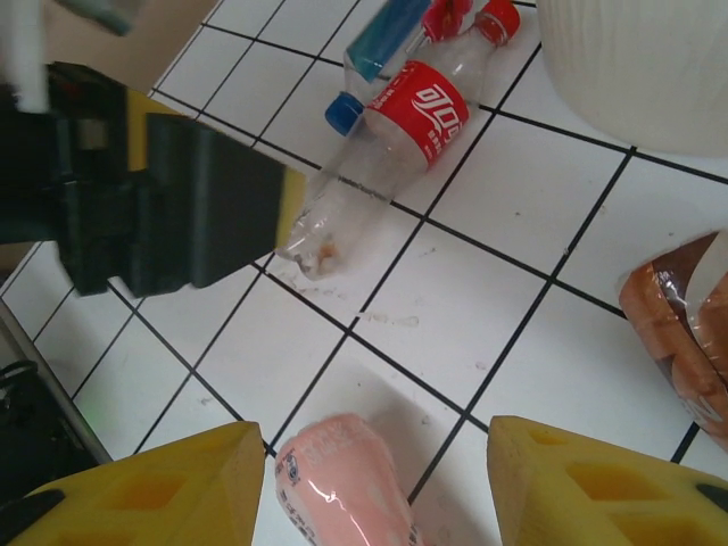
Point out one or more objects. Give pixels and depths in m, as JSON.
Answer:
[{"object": "pink bottle", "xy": [341, 489], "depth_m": 0.222}]

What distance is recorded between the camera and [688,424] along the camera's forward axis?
231 millimetres

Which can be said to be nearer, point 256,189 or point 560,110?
point 256,189

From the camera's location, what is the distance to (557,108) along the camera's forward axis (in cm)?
32.1

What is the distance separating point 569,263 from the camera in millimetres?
281

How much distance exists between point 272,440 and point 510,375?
0.558ft

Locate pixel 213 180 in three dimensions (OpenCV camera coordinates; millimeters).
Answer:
(-52, -34, 155)

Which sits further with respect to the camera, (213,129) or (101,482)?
(213,129)

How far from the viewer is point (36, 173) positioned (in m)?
0.148

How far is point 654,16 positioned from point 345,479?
0.851ft

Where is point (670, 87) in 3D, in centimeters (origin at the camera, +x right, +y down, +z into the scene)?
(16.1, -10.0, 23.3)

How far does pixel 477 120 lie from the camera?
1.129 ft

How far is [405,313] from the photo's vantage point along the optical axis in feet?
1.026

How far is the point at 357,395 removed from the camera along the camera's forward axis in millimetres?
306

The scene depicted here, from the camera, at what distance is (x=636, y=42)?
0.218 m

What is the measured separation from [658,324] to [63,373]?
1.593 feet

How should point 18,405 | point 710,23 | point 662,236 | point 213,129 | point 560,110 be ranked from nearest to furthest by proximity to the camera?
1. point 213,129
2. point 710,23
3. point 662,236
4. point 560,110
5. point 18,405
